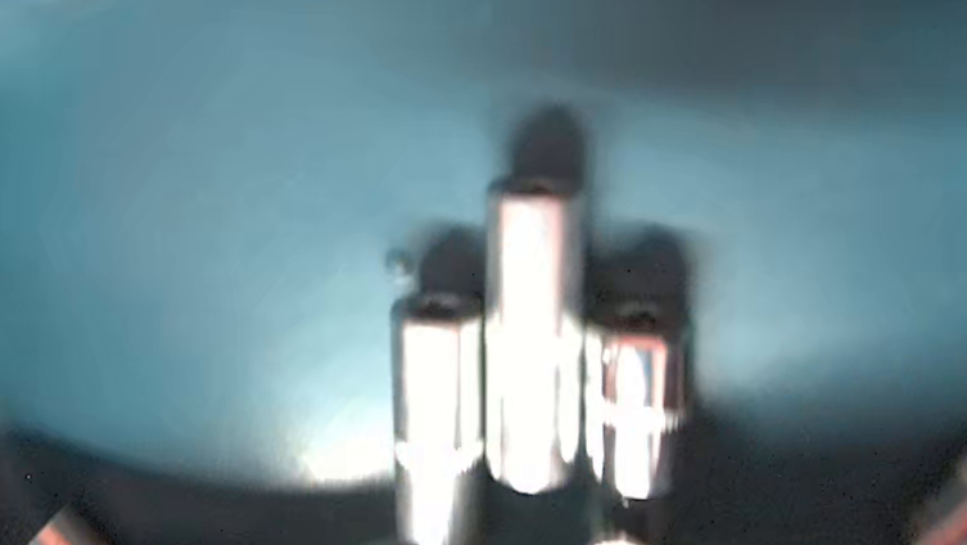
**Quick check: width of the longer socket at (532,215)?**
The longer socket at (532,215): about 16 millimeters.

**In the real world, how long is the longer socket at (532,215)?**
I make the longer socket at (532,215) about 51 millimeters.

